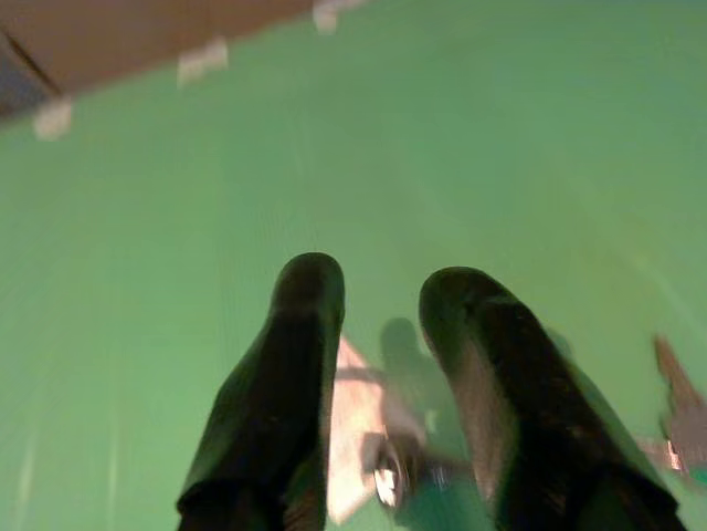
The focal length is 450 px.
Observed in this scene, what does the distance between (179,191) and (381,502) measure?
214mm

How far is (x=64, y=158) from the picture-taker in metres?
0.34

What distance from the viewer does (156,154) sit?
0.31 metres

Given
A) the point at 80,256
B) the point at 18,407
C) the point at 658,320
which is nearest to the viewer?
the point at 658,320

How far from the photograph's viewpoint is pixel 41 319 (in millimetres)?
249

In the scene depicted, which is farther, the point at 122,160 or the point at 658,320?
the point at 122,160

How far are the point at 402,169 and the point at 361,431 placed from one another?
0.457ft

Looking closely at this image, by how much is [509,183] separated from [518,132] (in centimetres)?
3.7

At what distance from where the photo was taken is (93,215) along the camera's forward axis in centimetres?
28.9

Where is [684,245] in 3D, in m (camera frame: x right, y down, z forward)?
(0.140, -0.006, 0.189)

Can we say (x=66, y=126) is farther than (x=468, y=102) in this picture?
Yes

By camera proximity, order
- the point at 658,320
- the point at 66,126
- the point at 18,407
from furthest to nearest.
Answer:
the point at 66,126, the point at 18,407, the point at 658,320

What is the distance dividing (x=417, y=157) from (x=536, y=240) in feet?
0.27

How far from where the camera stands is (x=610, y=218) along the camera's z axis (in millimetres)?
203

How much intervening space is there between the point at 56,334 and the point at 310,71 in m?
0.23

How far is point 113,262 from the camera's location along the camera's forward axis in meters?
0.26

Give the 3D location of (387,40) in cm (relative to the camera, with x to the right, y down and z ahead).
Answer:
(2.4, -15.8, 32.2)

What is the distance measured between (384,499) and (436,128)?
0.19 meters

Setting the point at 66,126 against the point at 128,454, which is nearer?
the point at 128,454

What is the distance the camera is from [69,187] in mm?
313

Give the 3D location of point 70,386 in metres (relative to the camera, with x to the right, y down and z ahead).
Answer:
(-0.140, 0.063, 0.221)

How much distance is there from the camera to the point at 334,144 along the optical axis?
271mm

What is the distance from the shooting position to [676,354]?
0.544 feet
